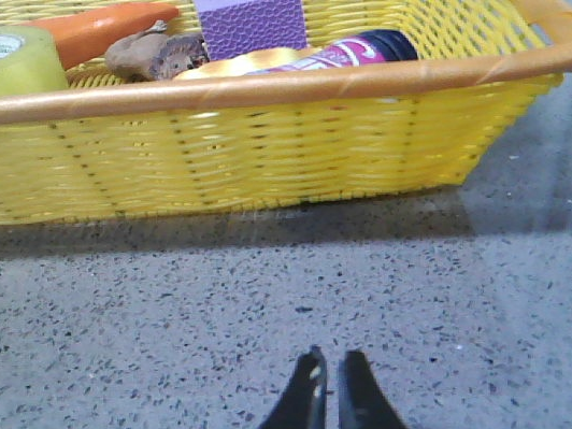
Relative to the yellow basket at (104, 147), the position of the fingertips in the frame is lower.
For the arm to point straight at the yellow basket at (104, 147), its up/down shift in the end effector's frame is 1.5 inches up.
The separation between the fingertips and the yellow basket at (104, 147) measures 5.0 inches.
